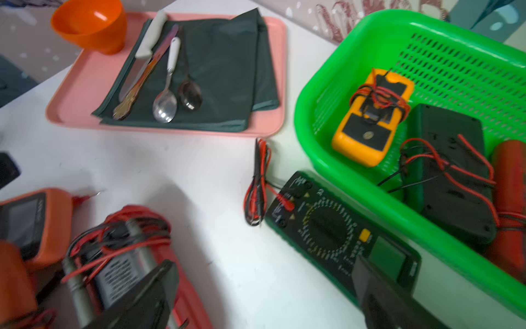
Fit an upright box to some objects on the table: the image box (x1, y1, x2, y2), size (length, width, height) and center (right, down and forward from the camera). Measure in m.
orange multimeter: [331, 69, 414, 167]; [0.138, 0.070, 0.053]; [0.155, -0.061, 0.267] m

